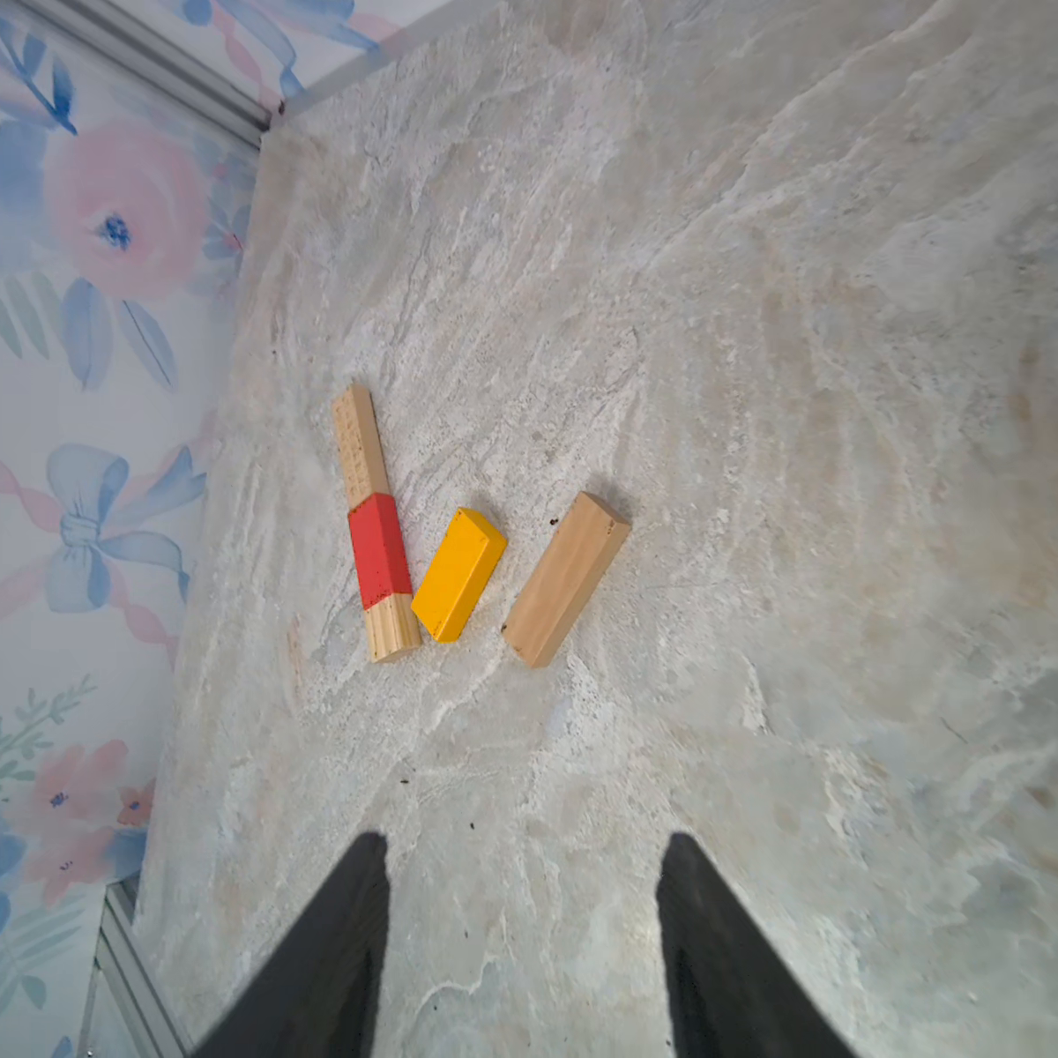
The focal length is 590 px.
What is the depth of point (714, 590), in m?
0.236
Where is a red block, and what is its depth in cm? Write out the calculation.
Location: (376, 531)
Endpoints: (368, 497), (387, 596)
Span in the image = √((387 − 368)² + (596 − 497)²) = 101 px
Real span ≈ 5.8 cm
Distance from the camera = focal length × real span / span in the image = 590 × 5.8 / 101 = 33.9 cm
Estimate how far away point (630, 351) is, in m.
0.272
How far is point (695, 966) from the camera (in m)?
0.080
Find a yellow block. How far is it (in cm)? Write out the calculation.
Location: (464, 563)
Endpoints: (429, 633), (486, 518)
Span in the image = √((486 − 429)² + (633 − 518)²) = 128 px
Real span ≈ 6.5 cm
Distance from the camera = focal length × real span / span in the image = 590 × 6.5 / 128 = 30.0 cm
